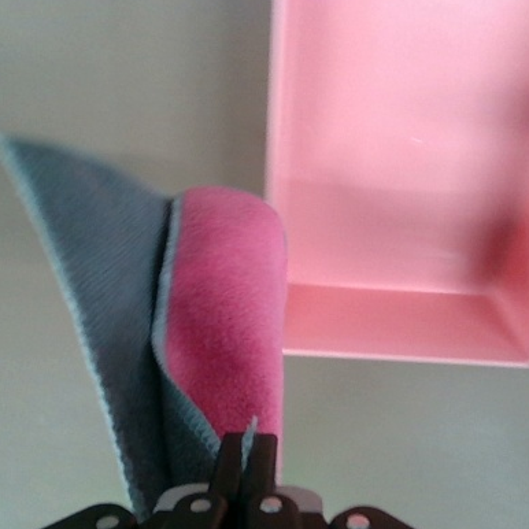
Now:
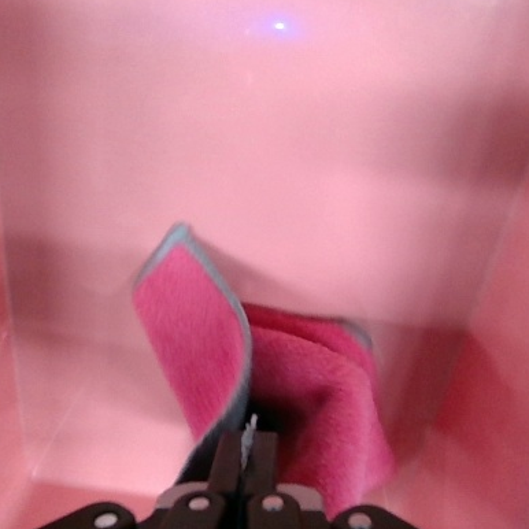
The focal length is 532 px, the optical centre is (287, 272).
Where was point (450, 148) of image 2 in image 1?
[527, 53]
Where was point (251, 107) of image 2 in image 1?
[426, 42]
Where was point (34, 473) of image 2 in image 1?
[289, 277]
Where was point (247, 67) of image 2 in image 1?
[425, 22]
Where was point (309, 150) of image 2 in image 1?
[455, 62]
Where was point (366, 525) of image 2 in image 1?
on the gripper
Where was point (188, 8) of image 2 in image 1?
out of view
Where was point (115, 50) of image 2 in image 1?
[362, 20]
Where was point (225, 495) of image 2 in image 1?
on the gripper
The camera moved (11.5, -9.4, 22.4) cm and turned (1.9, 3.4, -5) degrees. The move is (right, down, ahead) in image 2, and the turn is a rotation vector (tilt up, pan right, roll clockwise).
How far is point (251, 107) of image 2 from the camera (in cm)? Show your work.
In image 1: (426, 42)
Lens distortion: small
Without the rotation = (426, 42) rotated by (-1.9, -3.4, 5) degrees = (409, 77)
Parallax in x = 409 - 251 = 158 px
Pixels from centre = 409 - 287 = 122 px
Depth = (focal length * move right - pixels from centre * move ahead) / parallax = (532 * 11.5 - 122 * 22.4) / 158 = (6118 - 2732.8) / 158 = 3385.2 / 158 = 21.4 cm
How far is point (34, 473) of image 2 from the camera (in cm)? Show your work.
In image 1: (289, 277)
Lens distortion: small
Without the rotation = (289, 277) rotated by (-1.9, -3.4, 5) degrees = (256, 293)
Parallax in x = 256 - 34 = 222 px
Pixels from centre = 256 - 287 = -31 px
Depth = (focal length * move right - pixels from centre * move ahead) / parallax = (532 * 11.5 - (-31) * 22.4) / 222 = (6118 - (-694.4)) / 222 = 6812.4 / 222 = 30.7 cm
